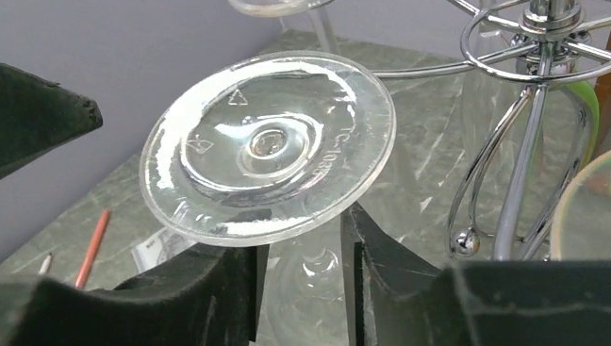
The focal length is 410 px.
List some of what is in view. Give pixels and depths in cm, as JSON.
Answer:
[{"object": "red pencil", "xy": [91, 246], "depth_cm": 60.5}]

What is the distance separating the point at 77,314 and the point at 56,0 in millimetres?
702

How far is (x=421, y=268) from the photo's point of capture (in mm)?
83

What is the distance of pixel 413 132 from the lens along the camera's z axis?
575mm

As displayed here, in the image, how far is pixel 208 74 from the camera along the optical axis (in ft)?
2.69

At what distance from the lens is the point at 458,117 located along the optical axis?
56.8 cm

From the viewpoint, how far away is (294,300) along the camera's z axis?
0.46 metres

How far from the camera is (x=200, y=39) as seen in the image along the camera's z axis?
78.4 cm

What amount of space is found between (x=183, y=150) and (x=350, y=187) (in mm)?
48

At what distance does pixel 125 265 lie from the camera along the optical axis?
56.5 cm

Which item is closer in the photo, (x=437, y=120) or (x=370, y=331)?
(x=370, y=331)

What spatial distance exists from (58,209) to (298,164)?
0.73m

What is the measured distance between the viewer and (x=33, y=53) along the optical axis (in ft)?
1.96

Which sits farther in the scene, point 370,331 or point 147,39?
point 147,39

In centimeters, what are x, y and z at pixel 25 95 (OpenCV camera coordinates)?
(-12.0, -3.3, 17.7)

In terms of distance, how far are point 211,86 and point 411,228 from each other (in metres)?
0.39

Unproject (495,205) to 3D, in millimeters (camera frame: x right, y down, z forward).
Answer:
(215, 37, 453)

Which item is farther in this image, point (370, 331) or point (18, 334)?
point (370, 331)
